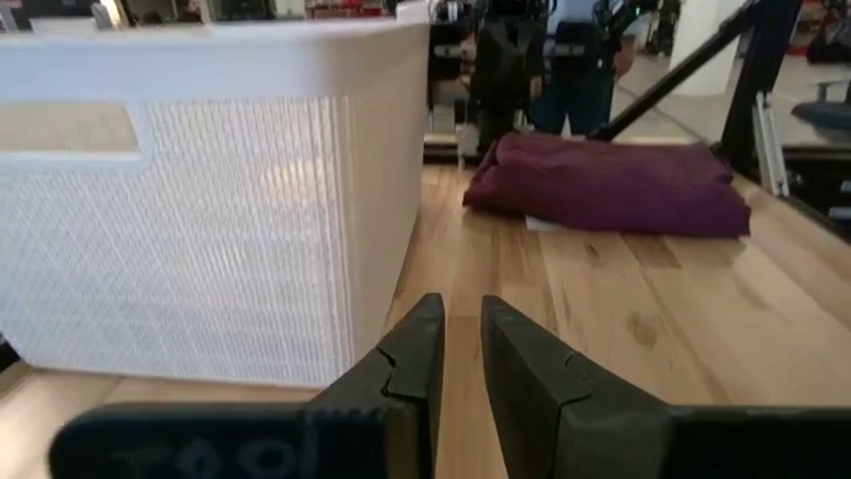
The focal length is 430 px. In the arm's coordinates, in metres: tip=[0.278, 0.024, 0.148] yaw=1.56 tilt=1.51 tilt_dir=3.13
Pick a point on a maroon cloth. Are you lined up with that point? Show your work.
Maroon cloth: pixel (592, 185)
Going straight down, the gripper lands: below the image
Offset right in the image ≈ 0.177 m
Offset up in the image ≈ 0.390 m
Image right, in the arm's axes = (cos(yaw), sin(yaw)) = (cos(1.56), sin(1.56)) = (0.011, 1.000)
Image up, in the arm's axes = (-sin(yaw), cos(yaw)) = (-1.000, 0.011)
Move = offset right × image right + offset up × image up = 0.177 × (0.011, 1.000) + 0.390 × (-1.000, 0.011) = (-0.388, 0.181) m
Target = tip + move = (0.278, 0.024) + (-0.388, 0.181) = (-0.110, 0.205) m
Distance to move = √((-0.388)² + 0.181²) = 0.428 m
Lined up (within 0.02 m)? 0.428 ≥ 0.02, so no
